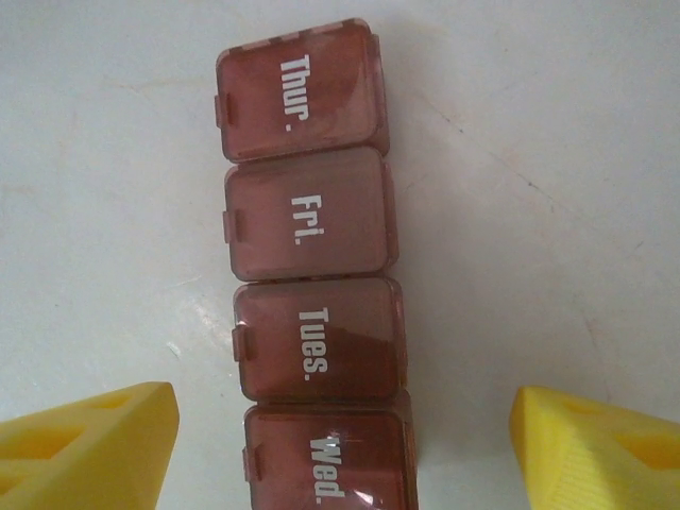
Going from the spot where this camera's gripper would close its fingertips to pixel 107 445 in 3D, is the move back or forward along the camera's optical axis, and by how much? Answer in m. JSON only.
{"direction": "back", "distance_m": 0.026}

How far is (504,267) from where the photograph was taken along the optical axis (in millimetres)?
105

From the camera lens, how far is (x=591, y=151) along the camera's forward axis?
0.328 ft

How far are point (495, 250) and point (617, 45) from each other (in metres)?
0.06

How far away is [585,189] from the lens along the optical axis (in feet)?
0.33

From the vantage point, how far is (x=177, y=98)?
5.09 inches

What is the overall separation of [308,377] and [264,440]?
1.9 centimetres

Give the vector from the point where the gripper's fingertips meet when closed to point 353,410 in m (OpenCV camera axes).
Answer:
(0.002, 0.002, 0.002)

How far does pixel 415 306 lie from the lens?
11.1 cm

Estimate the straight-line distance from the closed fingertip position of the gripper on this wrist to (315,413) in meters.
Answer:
0.008

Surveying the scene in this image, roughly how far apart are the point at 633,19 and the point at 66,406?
14.9 cm

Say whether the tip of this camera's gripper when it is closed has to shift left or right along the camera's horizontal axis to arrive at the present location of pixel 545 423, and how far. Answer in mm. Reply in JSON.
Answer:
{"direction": "right", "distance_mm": 38}

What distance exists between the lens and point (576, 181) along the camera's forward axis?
101 mm

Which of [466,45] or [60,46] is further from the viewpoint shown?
[60,46]

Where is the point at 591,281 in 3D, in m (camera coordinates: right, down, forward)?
(0.061, 0.006, 0.100)

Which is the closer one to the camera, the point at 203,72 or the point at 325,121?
the point at 325,121

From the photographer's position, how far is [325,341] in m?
0.10

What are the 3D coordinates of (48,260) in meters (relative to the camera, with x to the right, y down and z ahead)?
(-0.100, 0.002, 0.143)

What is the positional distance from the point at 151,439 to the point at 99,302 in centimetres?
7.2

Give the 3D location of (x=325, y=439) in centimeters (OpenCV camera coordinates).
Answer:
(-0.3, 4.3, 9.6)

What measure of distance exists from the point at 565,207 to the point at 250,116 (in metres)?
0.08

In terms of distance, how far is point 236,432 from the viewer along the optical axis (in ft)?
0.40

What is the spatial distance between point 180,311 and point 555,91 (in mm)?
121

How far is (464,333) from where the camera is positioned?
0.354 ft

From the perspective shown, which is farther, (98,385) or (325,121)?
(98,385)
